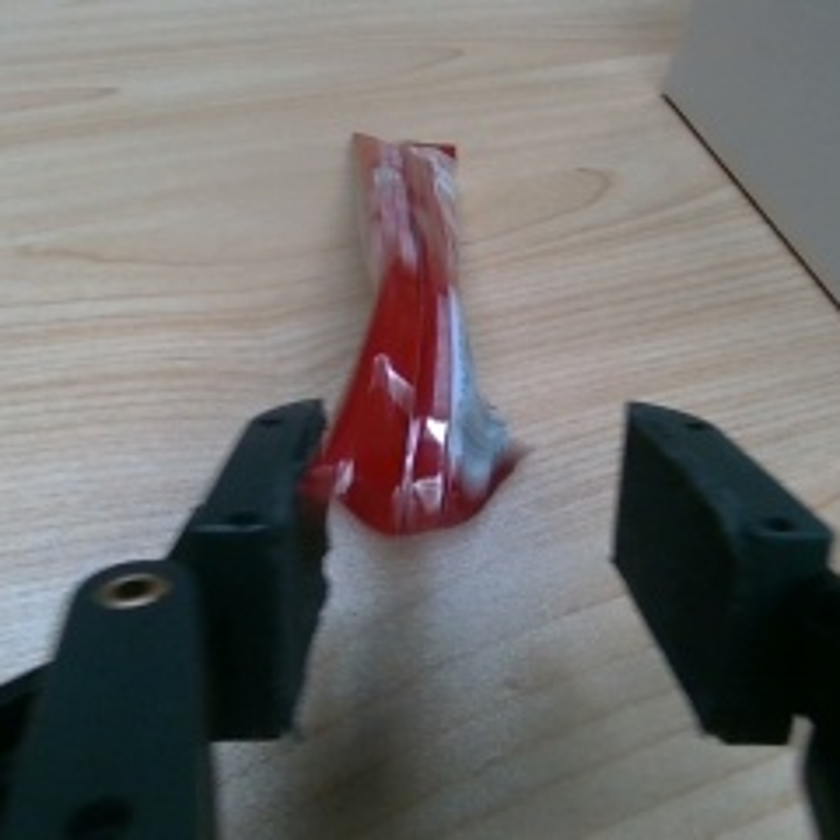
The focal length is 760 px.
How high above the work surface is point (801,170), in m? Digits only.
0.017
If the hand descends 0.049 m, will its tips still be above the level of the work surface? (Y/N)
N
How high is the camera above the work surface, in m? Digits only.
0.120
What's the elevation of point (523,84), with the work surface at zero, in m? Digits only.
0.000
